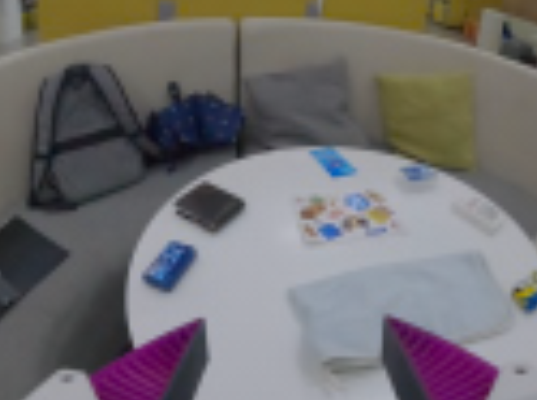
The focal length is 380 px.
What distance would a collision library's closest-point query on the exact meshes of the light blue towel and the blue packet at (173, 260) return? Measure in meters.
approx. 0.17 m
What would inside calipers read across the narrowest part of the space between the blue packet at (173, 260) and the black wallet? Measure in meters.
approx. 0.07 m
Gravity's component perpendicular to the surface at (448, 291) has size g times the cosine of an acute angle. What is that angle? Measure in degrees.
approx. 3°
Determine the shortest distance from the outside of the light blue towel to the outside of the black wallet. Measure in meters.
approx. 0.19 m
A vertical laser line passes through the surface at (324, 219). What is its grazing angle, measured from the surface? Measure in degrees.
approx. 89°
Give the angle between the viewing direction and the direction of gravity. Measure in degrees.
approx. 54°
